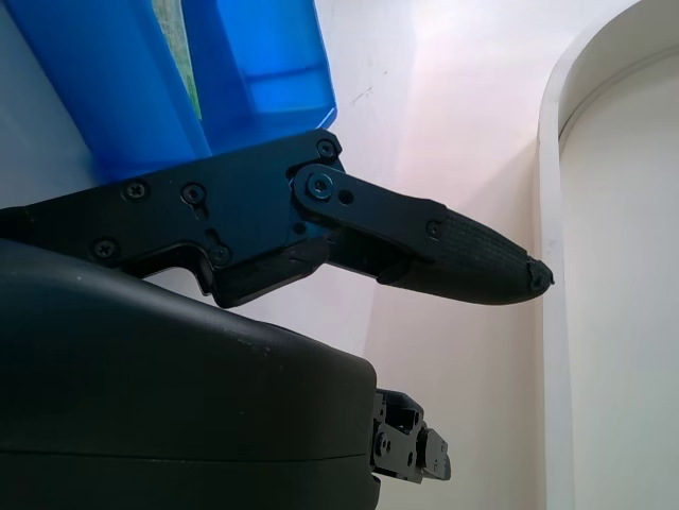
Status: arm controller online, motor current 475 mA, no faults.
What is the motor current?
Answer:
The motor current is 475 mA.
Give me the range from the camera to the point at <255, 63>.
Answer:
281 millimetres.
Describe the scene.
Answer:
A black robotic gripper with jointed, screwed-together fingers reaches in from the left over a pale surface. Part of a bright blue container is at the top left, and a white object with a raised, rounded edge is on the right.
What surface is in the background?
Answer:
A plain white surface
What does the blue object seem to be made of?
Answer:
Smooth plastic
